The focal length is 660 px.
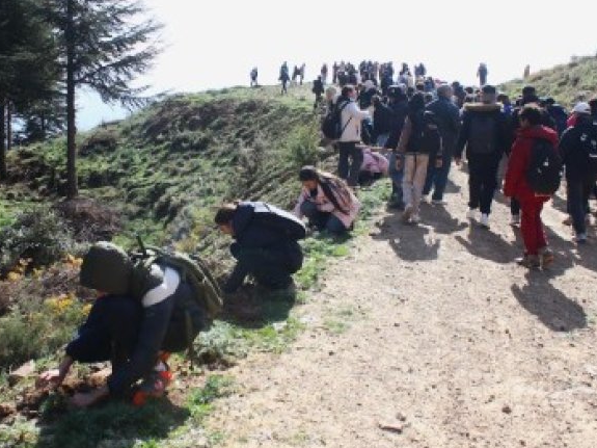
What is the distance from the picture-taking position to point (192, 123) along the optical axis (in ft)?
114

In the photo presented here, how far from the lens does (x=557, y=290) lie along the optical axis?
8.12m

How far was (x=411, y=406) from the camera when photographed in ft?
17.3

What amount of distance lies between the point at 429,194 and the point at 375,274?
5074mm

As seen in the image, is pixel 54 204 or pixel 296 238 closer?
pixel 296 238

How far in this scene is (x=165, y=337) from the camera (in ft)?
16.3

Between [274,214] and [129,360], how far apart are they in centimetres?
276

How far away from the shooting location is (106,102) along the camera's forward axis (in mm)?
25457

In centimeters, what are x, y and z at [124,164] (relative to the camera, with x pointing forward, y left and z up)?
(3170, 855, 290)

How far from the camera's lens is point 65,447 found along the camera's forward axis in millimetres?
4367

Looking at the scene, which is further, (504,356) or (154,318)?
(504,356)

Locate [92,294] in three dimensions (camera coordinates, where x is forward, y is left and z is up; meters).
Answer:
(9.53, 3.02, -1.04)

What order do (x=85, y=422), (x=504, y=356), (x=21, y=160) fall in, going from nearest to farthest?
(x=85, y=422), (x=504, y=356), (x=21, y=160)

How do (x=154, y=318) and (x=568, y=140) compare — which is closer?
(x=154, y=318)

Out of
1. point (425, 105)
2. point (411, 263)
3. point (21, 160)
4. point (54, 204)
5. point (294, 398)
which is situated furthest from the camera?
point (21, 160)

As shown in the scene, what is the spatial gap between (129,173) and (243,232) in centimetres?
2420

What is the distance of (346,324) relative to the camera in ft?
22.6

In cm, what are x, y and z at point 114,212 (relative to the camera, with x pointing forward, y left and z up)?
(2126, 603, 37)

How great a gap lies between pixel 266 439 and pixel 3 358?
13.6ft

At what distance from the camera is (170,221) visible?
22.7 m

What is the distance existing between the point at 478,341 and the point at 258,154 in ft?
64.5

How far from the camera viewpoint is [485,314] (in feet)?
24.1

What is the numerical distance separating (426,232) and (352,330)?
4.16 meters
